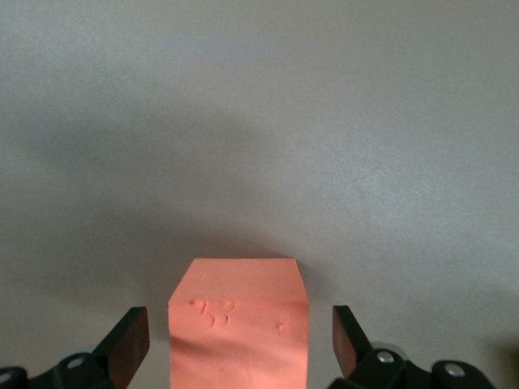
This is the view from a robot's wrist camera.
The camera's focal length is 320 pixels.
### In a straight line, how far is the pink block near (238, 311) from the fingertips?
approx 3.0 cm

